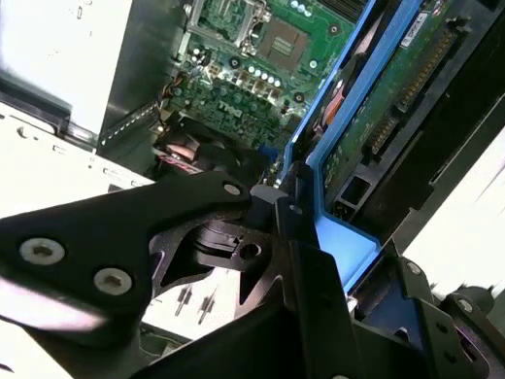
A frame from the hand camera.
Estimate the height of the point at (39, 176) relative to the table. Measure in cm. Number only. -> 16.7
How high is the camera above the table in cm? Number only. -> 44.2
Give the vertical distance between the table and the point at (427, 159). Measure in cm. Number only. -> 32.4
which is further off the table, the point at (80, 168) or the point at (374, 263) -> point at (374, 263)
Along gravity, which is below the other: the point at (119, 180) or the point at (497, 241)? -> point at (497, 241)
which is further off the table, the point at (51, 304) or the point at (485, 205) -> point at (51, 304)
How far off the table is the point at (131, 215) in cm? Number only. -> 37.0
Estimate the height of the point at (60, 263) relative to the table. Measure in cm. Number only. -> 39.0
